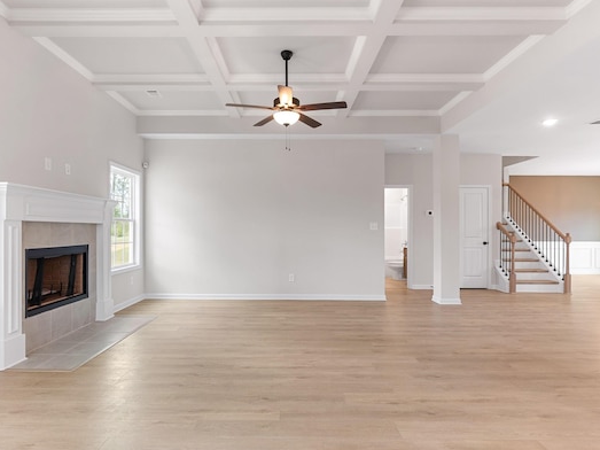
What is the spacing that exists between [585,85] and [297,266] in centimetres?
450

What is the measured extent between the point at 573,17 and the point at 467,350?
3.09 metres

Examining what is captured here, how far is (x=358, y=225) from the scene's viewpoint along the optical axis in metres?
6.69

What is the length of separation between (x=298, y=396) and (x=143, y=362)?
156cm

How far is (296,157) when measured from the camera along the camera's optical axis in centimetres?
669

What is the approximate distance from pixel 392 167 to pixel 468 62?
3.61 m

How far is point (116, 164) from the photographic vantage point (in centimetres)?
556

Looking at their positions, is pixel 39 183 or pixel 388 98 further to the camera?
pixel 388 98

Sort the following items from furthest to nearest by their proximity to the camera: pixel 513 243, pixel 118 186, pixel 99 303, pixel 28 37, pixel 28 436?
pixel 513 243 > pixel 118 186 > pixel 99 303 > pixel 28 37 > pixel 28 436

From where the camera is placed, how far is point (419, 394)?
9.36 ft

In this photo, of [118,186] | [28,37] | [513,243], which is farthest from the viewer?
[513,243]

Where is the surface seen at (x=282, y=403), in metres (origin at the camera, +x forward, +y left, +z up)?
(2.67, 0.12, -1.23)

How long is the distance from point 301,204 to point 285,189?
38cm

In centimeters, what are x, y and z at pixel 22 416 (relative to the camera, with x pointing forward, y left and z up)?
(244, 178, -122)

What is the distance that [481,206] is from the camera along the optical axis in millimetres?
8008

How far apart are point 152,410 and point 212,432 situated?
1.76ft

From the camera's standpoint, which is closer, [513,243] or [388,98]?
[388,98]

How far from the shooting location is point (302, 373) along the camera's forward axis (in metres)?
3.24

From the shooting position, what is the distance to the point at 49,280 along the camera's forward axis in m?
4.21

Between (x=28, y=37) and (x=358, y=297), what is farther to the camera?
(x=358, y=297)

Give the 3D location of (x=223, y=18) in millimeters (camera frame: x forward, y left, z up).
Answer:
(3332, 660, 1763)

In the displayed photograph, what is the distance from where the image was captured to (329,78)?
4.70 metres

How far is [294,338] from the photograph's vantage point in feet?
14.2
